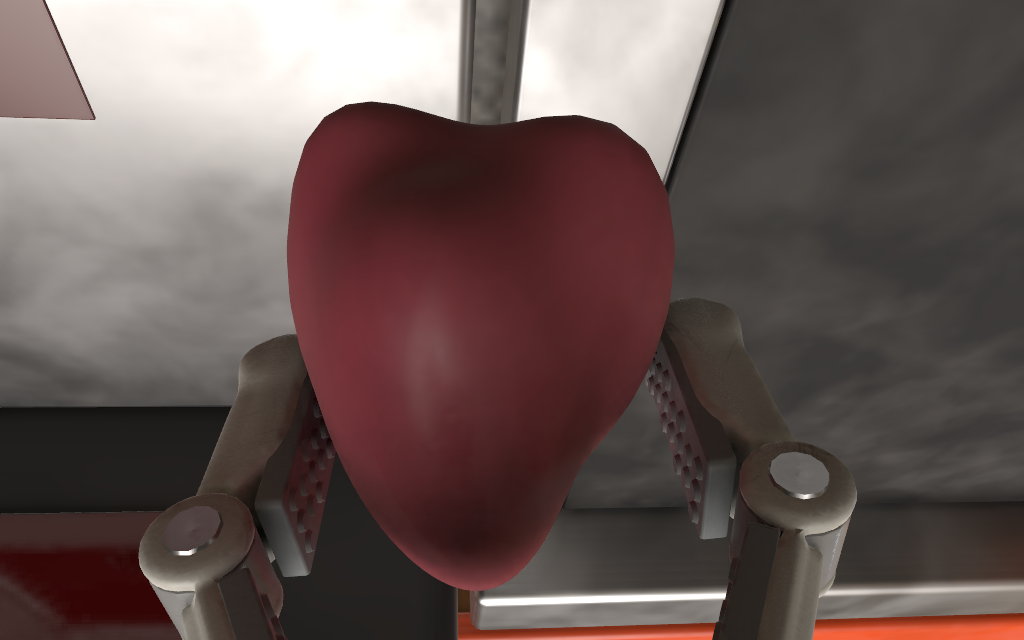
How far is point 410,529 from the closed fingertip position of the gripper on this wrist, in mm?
39

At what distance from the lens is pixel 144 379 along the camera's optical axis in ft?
0.921

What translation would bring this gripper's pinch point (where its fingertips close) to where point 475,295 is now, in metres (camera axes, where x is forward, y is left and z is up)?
(-0.059, 0.000, 0.012)

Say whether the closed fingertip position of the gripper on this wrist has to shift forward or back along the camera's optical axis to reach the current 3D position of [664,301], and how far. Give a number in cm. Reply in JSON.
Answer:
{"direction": "back", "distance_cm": 2.8}

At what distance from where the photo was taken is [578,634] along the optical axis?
0.486 meters

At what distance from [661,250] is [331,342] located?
0.119ft

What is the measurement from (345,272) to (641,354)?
0.041m

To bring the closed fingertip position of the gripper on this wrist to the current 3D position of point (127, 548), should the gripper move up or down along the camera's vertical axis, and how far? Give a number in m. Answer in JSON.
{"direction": "down", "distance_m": 0.067}

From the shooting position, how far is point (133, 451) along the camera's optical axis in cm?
28.8

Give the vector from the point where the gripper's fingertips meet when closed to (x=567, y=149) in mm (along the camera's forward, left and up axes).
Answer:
(-47, -8, 26)

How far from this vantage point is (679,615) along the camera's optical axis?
1.301ft

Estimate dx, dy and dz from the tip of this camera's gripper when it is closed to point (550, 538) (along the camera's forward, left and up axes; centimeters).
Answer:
(26.5, -2.2, -9.7)

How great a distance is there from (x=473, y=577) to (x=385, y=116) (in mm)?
58

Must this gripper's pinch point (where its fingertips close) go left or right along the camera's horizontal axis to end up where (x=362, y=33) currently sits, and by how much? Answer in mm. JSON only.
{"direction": "left", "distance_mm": 30}

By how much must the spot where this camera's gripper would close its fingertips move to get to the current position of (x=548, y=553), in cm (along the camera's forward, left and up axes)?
(26.1, -2.1, -10.3)

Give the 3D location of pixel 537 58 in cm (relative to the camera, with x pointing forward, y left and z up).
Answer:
(18.1, -0.6, 6.0)

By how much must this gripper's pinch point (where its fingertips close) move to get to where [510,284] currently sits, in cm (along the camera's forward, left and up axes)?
(-5.6, -0.3, 1.3)

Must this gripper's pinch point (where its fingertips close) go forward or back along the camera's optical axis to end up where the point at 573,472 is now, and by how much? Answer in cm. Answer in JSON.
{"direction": "back", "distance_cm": 2.2}

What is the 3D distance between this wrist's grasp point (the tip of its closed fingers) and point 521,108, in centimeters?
9.6

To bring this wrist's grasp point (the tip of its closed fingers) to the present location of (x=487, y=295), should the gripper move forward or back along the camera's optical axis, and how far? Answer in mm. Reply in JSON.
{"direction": "back", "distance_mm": 58}
